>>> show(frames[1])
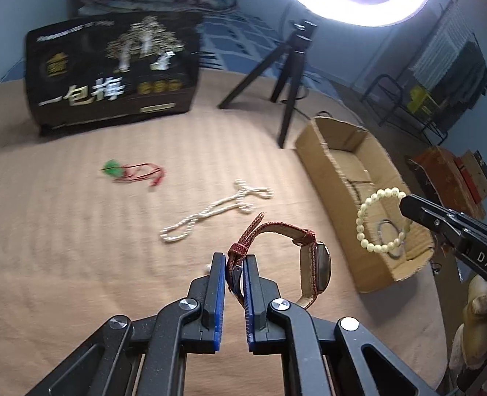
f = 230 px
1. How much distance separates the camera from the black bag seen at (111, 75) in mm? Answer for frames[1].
About 210 millimeters
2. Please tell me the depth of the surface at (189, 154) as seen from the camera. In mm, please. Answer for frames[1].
About 276 millimeters
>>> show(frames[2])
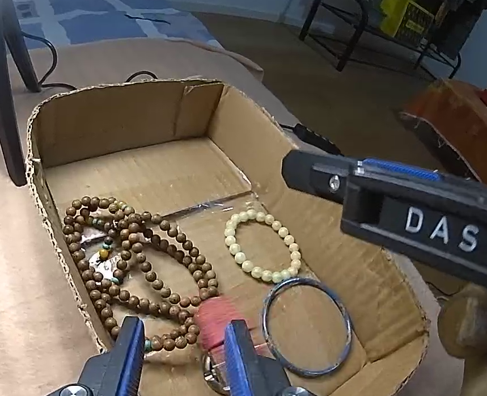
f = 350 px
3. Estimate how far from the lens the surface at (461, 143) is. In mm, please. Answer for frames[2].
About 1279 millimeters
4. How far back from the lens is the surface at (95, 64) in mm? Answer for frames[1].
About 187 millimeters
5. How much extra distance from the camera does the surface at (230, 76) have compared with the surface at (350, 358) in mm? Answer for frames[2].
About 235 millimeters
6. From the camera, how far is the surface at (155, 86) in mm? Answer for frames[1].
About 250 millimeters
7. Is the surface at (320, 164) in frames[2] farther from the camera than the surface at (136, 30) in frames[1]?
No
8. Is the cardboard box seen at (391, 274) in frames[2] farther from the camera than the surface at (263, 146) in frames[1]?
No
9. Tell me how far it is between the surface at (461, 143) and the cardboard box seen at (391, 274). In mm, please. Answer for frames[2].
About 1397 millimeters
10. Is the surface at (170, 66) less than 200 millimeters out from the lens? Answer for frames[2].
No
